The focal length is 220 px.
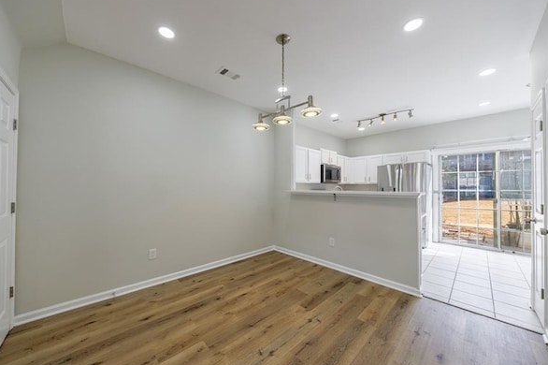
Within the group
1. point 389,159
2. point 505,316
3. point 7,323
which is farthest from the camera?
point 389,159

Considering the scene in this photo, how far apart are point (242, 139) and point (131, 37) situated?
205 cm

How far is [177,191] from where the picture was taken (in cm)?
305

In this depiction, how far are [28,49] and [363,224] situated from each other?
4.25m

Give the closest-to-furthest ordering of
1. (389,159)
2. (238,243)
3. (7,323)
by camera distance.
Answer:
(7,323) → (238,243) → (389,159)

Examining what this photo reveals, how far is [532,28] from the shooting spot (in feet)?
7.05

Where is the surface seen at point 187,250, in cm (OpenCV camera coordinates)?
(-127, 99, 313)

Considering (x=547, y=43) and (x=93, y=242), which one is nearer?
(x=547, y=43)

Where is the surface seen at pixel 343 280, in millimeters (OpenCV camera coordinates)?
(948, 1345, 3034)

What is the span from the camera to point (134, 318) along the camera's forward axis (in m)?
2.11

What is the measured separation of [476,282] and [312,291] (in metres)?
2.28

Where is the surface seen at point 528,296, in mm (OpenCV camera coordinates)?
(2978, 1334, 2666)

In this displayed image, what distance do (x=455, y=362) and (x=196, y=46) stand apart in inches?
143

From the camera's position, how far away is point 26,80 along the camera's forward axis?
2038 millimetres

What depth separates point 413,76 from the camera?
302 centimetres

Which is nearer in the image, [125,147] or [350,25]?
[350,25]

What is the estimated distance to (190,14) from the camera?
6.35 ft

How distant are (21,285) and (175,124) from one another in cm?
231

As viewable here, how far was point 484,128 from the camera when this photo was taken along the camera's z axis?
4615 millimetres

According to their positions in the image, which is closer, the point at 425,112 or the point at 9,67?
the point at 9,67

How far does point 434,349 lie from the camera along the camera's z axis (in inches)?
70.4

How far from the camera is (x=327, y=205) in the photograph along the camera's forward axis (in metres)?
3.58

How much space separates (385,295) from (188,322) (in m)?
2.23
